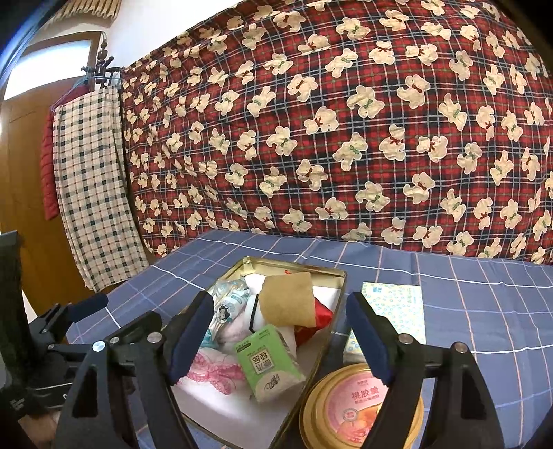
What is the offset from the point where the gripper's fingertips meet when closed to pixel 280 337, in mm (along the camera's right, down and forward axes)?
(0, 60, 62)

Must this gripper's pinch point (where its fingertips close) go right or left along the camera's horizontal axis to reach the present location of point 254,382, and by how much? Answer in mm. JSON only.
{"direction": "left", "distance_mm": 24}

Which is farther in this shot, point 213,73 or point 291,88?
point 213,73

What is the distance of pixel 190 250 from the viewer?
570 mm

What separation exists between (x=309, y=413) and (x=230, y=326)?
0.142m

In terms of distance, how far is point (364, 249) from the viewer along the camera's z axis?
46.2cm

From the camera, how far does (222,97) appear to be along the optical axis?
0.466 m

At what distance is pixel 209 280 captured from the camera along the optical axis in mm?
429

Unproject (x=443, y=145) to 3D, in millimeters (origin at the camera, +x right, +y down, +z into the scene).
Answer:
(336, -189, 305)

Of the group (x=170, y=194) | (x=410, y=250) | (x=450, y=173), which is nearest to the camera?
(x=450, y=173)

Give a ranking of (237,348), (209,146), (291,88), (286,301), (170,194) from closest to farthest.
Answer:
(237,348)
(286,301)
(291,88)
(209,146)
(170,194)

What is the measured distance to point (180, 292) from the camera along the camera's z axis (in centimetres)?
39.5

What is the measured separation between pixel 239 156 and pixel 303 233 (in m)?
0.264

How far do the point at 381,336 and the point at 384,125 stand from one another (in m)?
0.413

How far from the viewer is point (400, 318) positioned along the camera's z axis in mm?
207

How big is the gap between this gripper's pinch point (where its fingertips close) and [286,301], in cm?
10.6

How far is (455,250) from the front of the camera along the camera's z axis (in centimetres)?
38.7

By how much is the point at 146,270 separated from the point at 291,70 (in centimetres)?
61.8

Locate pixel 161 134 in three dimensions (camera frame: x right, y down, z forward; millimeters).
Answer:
(-413, -365, 602)

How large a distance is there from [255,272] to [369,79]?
0.454 meters

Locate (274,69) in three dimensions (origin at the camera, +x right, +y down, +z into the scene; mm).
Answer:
(-11, -402, 391)

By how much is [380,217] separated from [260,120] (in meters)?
0.360

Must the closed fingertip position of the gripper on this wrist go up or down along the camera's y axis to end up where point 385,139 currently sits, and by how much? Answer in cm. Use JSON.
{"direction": "up", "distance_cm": 23.5}

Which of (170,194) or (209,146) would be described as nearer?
(209,146)

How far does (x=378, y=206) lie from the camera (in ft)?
1.419

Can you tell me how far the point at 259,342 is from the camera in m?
0.188

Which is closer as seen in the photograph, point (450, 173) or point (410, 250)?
point (450, 173)
